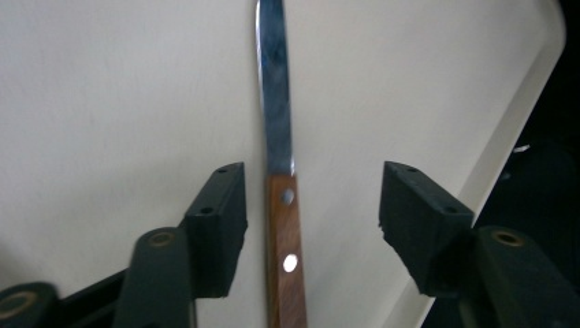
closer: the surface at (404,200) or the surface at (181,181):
the surface at (404,200)
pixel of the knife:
(286,261)
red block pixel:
not in this picture
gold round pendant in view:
no
